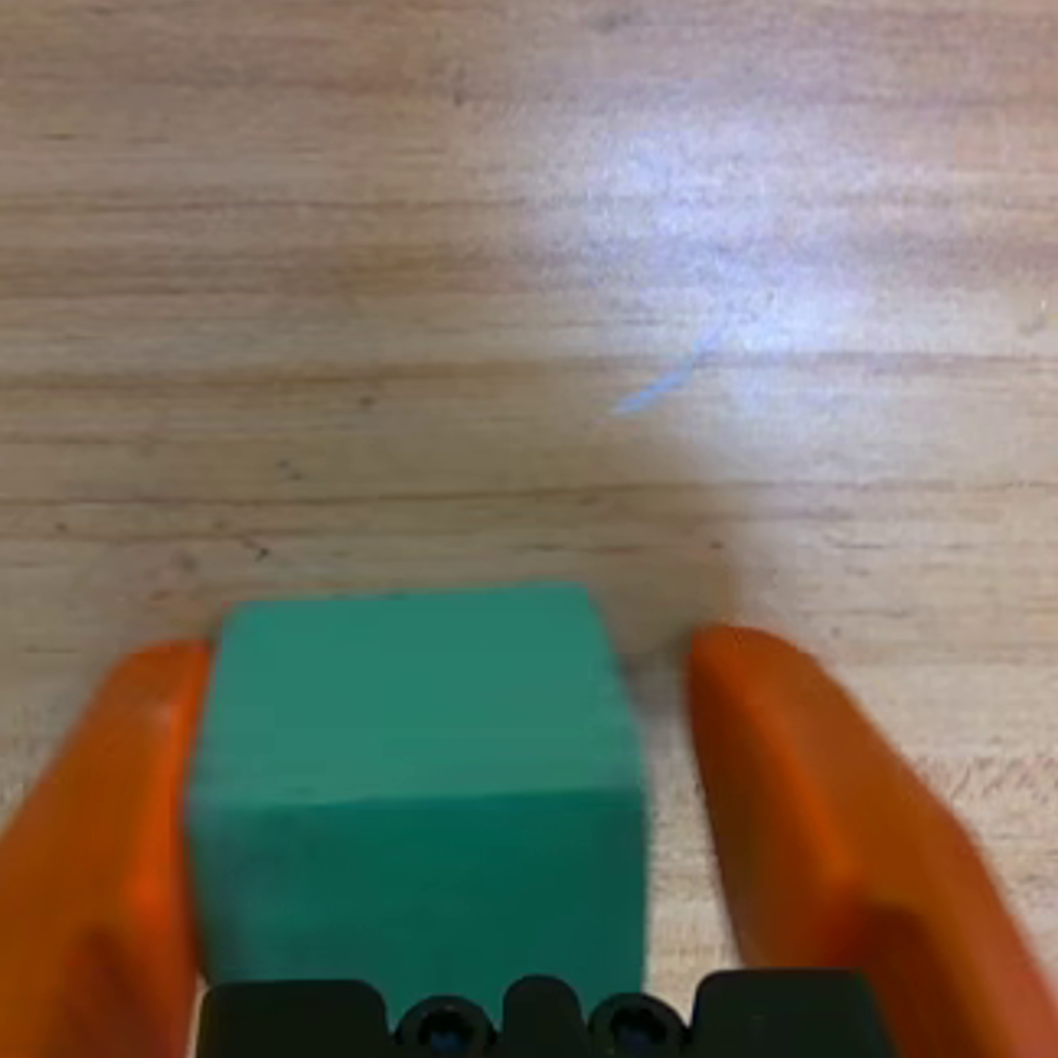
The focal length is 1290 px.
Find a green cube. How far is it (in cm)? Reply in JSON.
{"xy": [413, 801], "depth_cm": 11.0}
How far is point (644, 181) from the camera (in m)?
0.125
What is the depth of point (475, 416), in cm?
13.6
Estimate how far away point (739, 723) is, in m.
0.121
